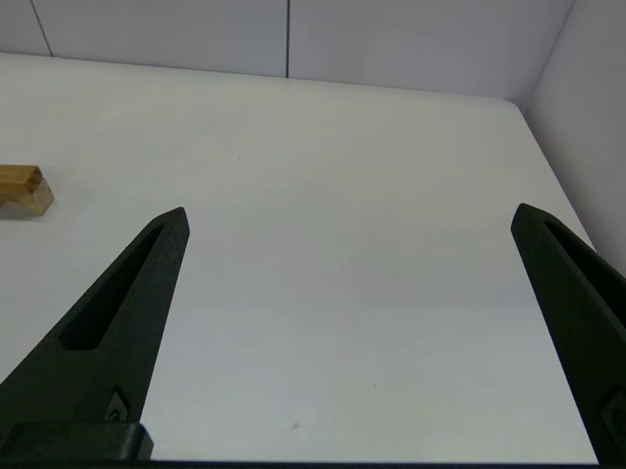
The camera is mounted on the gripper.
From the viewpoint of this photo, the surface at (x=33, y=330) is 30.8 cm away.
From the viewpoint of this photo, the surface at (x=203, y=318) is 32.6 cm away.
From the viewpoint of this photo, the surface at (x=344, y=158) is 49.0 cm away.
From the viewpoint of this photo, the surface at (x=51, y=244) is 36.9 cm away.
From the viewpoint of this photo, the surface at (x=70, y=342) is 7.7 cm away.
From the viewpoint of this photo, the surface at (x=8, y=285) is 33.5 cm away.
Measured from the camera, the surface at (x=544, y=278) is 10.4 cm away.
